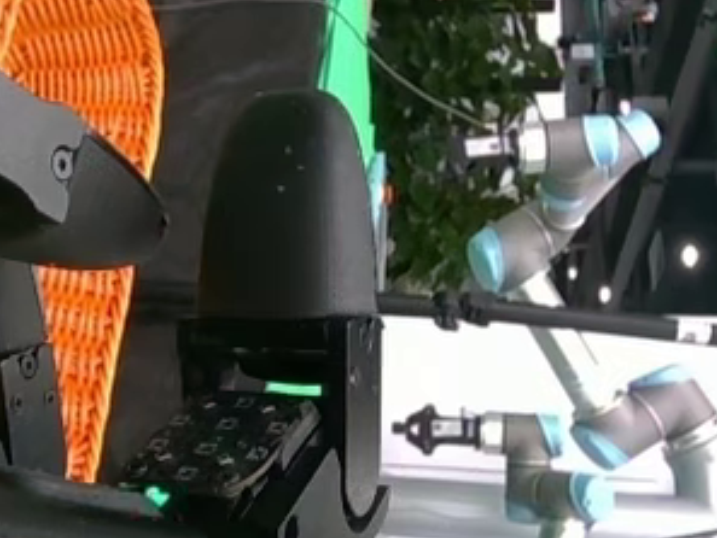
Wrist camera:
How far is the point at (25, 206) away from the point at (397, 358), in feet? 6.7 feet
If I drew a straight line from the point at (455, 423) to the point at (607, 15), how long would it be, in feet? 15.4 feet
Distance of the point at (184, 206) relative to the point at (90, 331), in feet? 2.0 feet
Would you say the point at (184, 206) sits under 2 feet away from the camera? No
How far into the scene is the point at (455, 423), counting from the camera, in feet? 5.1 feet
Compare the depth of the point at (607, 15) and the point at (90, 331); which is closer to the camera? The point at (90, 331)
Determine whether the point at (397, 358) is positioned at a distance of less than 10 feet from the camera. Yes
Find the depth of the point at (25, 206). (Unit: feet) 0.4 feet
